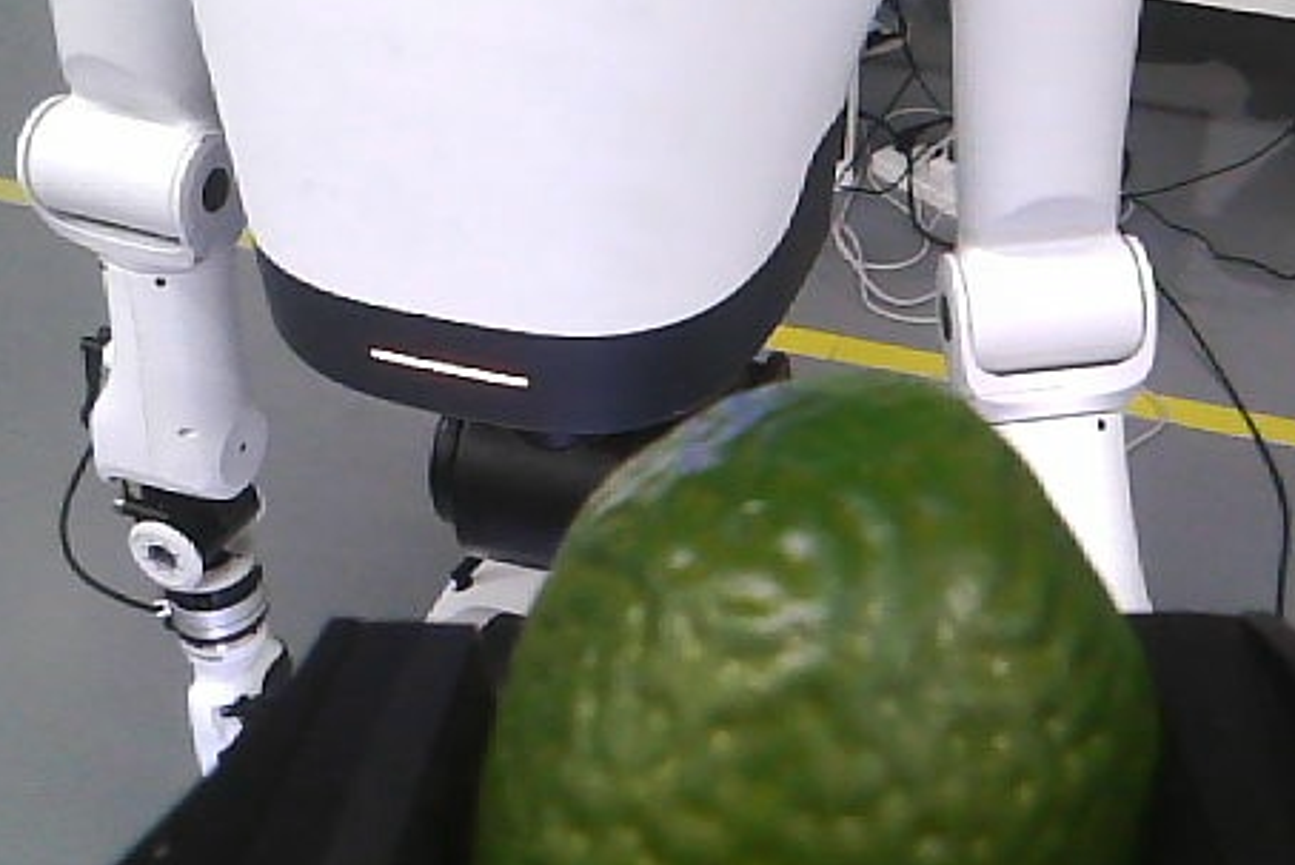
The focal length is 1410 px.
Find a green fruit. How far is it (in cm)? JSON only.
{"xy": [820, 760], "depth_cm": 8.8}
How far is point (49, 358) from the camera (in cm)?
205.8
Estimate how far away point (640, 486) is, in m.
0.104
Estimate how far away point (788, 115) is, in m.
0.600
